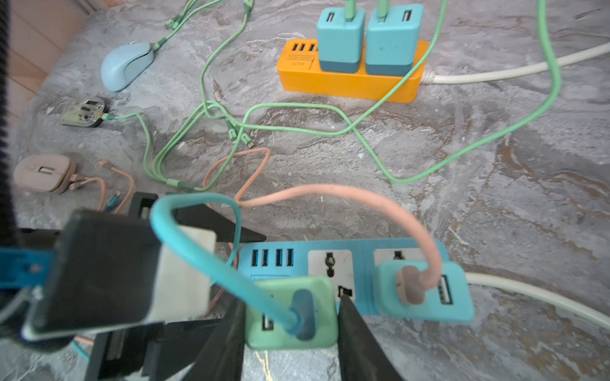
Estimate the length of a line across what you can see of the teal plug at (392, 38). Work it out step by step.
Physical size ≈ 4.1 cm
Opposite edges: (367, 37), (418, 40)
Apparent size = √((418 − 367)² + (40 − 37)²) = 51 px
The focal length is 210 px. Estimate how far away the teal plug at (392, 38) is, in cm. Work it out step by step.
Depth = focal length × physical size ÷ apparent size = 210 × 4.1 ÷ 51 = 16.9 cm
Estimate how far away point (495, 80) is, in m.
0.213
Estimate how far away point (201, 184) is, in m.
0.267
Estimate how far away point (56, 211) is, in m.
0.326
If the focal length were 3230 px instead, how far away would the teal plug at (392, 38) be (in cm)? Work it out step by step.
Depth = focal length × physical size ÷ apparent size = 3230 × 4.1 ÷ 51 = 259.7 cm
